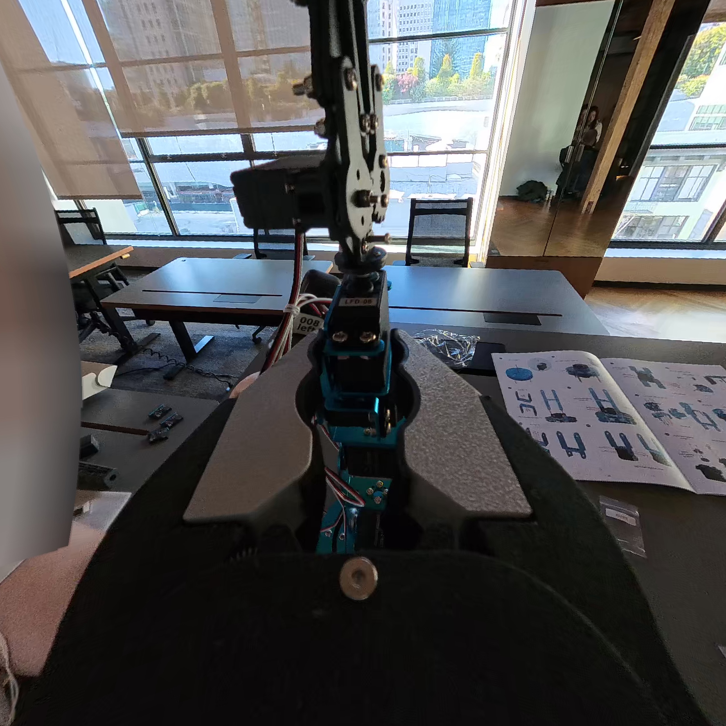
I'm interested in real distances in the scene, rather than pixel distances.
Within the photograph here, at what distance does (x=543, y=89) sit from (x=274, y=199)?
2999 mm

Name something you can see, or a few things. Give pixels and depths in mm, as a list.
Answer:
- table (679, 552): 353 mm

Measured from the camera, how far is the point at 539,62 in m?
2.05

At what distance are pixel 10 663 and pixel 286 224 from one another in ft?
1.60

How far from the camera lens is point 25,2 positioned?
2713 mm

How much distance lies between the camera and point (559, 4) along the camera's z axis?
74.50 inches

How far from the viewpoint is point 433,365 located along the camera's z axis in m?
0.11

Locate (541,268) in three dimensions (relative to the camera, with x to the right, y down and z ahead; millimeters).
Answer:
(1612, -865, 2835)

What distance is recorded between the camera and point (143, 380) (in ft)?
7.57

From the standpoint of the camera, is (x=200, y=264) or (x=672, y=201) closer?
(x=200, y=264)

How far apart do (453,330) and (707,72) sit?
11.917ft

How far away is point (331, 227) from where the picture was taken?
10.5 cm

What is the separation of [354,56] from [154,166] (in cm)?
465.5

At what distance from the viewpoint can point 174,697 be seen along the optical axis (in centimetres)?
4.0

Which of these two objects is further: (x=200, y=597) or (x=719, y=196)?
(x=719, y=196)

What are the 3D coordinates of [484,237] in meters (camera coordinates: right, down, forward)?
(1.162, -1.214, 3.005)

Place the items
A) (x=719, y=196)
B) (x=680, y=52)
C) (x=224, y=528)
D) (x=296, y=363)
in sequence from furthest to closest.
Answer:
1. (x=719, y=196)
2. (x=680, y=52)
3. (x=296, y=363)
4. (x=224, y=528)

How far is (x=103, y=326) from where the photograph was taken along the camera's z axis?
2.62 metres
